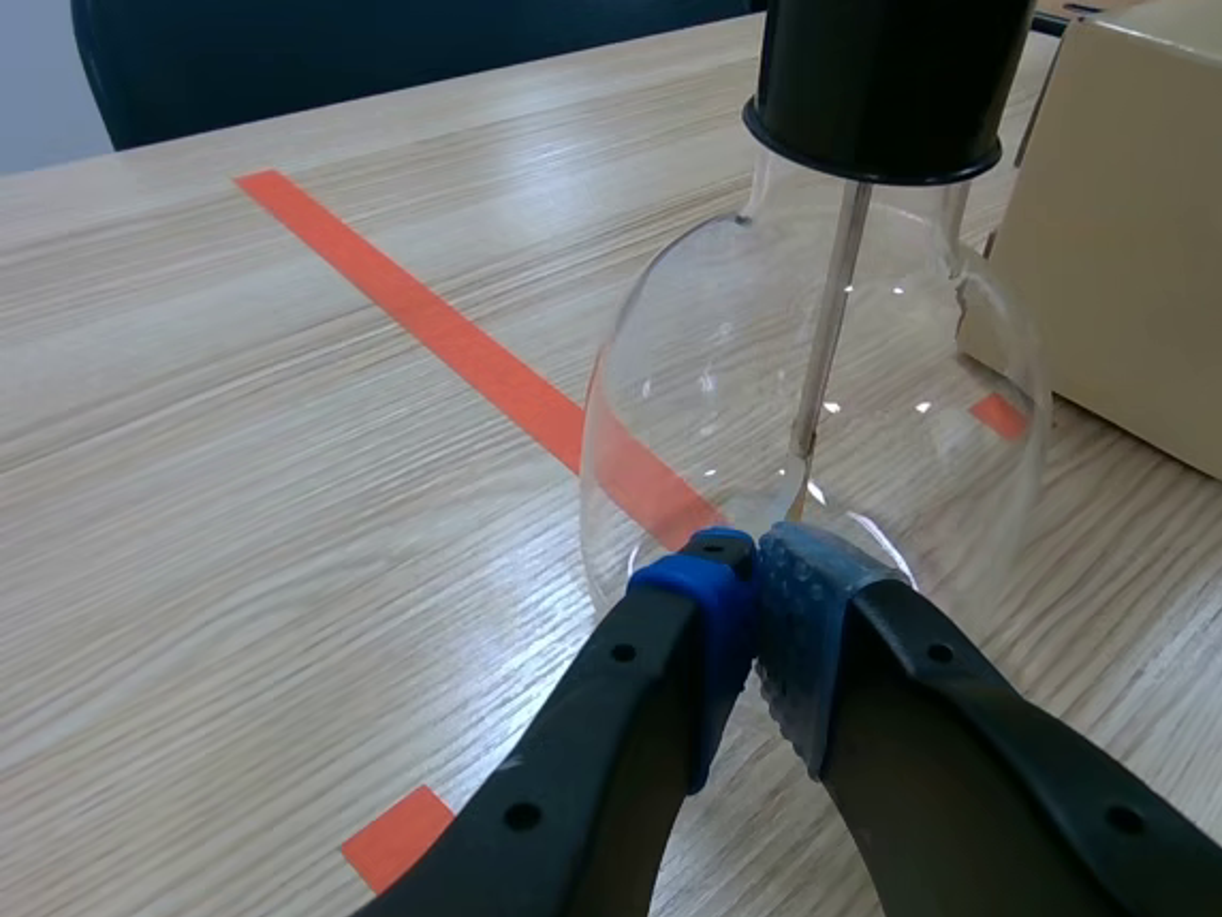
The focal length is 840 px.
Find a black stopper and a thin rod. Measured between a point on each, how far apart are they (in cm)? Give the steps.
Black stopper: at (881, 90), depth: about 11.4 cm
Thin rod: at (857, 193), depth: about 12.4 cm
Offset across the image: about 1.0 cm
Depth offset = 12.4 - 11.4 = 1.0 cm
Distance = sqrt(offset across the image^2 + depth offset^2) = sqrt(1.0^2 + 1.0^2) = 1.4 cm
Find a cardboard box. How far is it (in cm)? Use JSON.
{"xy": [1180, 246], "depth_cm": 22.8}
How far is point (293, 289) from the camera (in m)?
0.309
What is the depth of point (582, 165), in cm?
39.5
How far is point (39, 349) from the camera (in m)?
0.277
